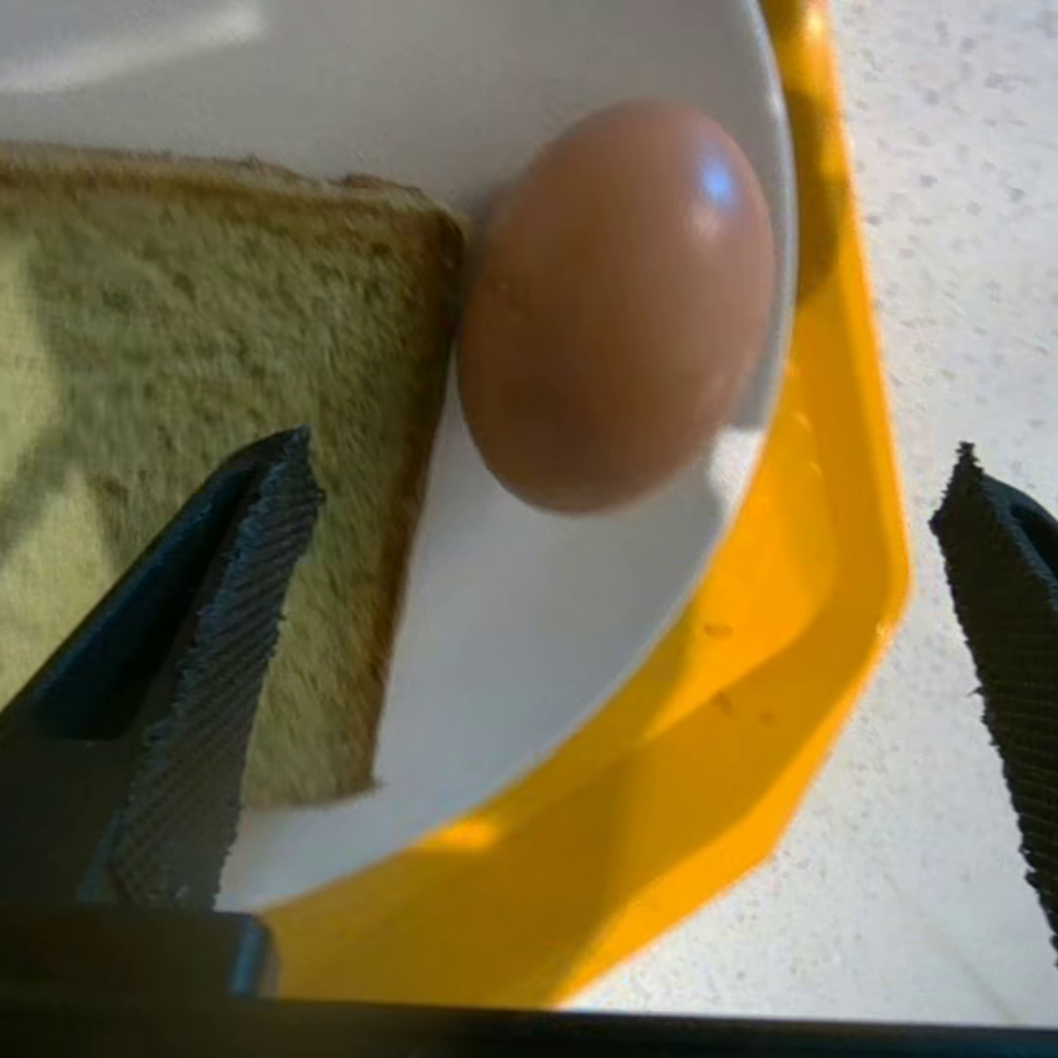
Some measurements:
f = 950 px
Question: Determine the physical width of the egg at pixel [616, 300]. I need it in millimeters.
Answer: 42

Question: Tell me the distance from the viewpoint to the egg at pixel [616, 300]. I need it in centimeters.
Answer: 11.8

